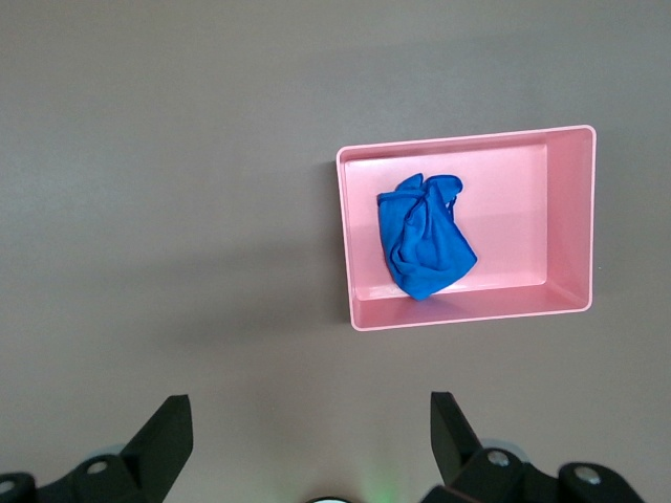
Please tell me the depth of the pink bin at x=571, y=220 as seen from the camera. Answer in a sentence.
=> The pink bin at x=571, y=220 has a depth from the camera of 553 millimeters.
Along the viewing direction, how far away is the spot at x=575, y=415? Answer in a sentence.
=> Looking through the camera, the spot at x=575, y=415 is about 677 millimeters away.
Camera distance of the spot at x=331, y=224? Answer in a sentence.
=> From the viewpoint of this photo, the spot at x=331, y=224 is 618 millimeters away.
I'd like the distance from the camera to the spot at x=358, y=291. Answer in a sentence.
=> The camera's distance to the spot at x=358, y=291 comes out to 635 millimeters.
